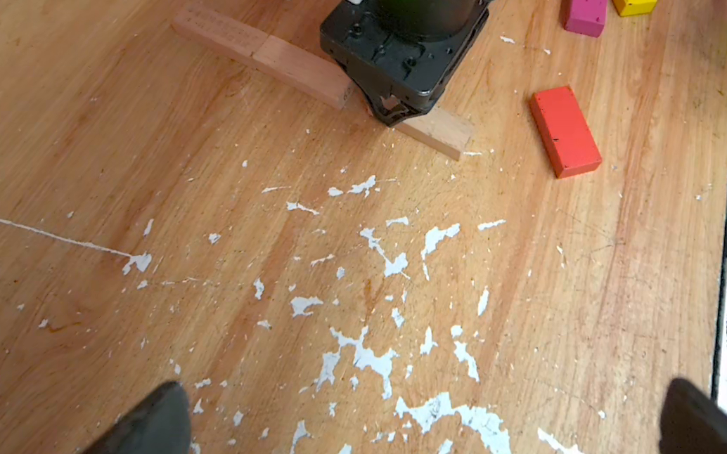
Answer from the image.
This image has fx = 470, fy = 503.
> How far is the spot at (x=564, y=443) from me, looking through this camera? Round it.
About 27 cm.
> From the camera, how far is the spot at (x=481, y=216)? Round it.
About 31 cm.
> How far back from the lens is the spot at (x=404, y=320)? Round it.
About 30 cm.
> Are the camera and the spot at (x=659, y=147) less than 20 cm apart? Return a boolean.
False
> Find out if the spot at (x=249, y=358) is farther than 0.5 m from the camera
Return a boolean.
False
